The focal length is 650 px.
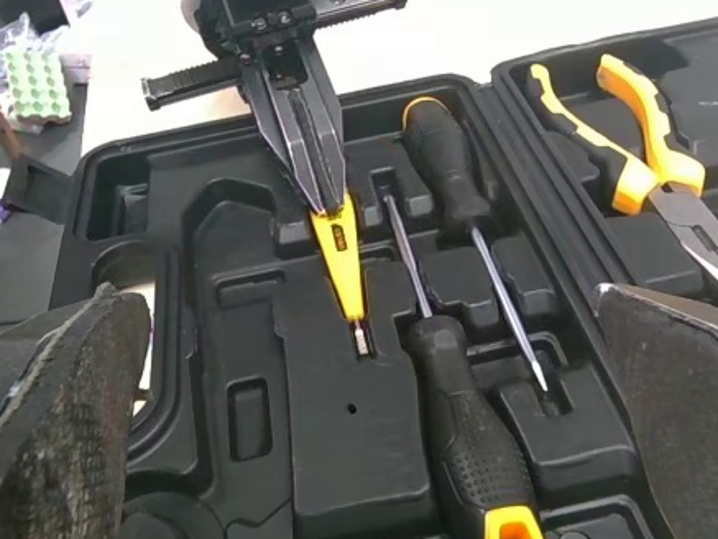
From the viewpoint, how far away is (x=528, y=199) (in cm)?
24.3

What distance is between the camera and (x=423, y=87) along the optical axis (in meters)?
0.300

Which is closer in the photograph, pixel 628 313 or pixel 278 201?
pixel 628 313

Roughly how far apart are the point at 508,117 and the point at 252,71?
0.362ft

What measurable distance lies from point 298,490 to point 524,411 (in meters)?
0.070

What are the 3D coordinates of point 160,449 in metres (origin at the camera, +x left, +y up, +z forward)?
(0.062, -0.055, 0.199)

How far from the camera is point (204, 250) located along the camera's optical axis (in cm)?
26.9

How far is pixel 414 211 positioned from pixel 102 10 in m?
0.341

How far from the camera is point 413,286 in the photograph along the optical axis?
0.233 m

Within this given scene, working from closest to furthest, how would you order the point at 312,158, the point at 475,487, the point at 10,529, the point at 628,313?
the point at 10,529 < the point at 628,313 < the point at 475,487 < the point at 312,158

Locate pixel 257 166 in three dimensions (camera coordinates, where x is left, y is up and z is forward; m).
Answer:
(0.045, 0.046, 0.284)

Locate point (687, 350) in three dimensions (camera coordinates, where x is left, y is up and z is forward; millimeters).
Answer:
(-38, -9, 77)

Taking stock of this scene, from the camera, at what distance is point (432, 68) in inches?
13.89

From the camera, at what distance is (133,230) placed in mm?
282

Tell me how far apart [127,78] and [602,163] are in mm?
286

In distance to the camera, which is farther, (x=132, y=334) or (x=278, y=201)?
(x=278, y=201)

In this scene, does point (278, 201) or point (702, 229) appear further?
point (278, 201)

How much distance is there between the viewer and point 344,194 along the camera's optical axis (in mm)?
258

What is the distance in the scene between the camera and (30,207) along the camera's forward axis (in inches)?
10.26

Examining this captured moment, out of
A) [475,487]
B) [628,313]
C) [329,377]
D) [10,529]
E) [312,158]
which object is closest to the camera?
[10,529]

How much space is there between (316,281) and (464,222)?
61 mm

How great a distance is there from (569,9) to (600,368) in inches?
10.31

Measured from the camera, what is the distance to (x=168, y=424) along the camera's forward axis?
0.665 feet
